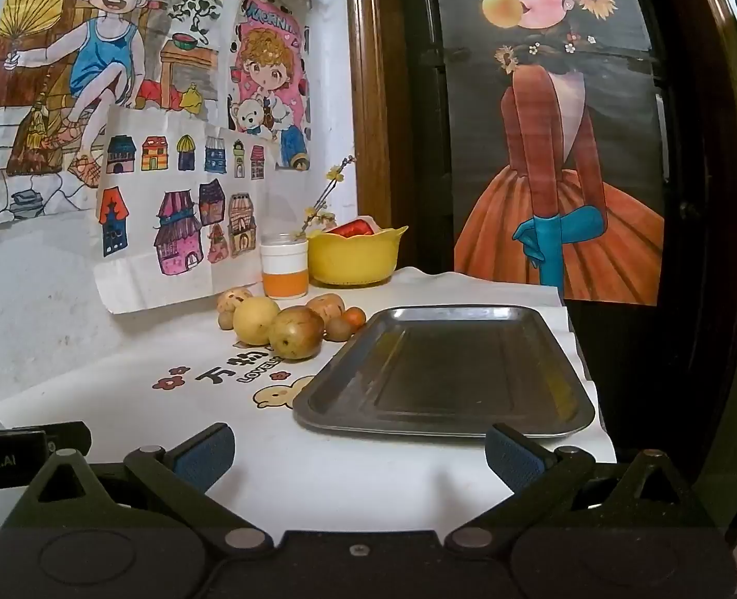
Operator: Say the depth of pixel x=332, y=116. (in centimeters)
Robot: approx. 81.9 cm
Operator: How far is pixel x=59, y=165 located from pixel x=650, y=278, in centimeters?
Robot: approx. 120.8 cm
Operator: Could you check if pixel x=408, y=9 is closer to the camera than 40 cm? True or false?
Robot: false
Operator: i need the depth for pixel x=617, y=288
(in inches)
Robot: approx. 34.5 in
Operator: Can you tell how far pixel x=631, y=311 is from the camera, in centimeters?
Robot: approx. 87.5 cm
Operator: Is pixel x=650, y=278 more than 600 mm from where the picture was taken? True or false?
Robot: true
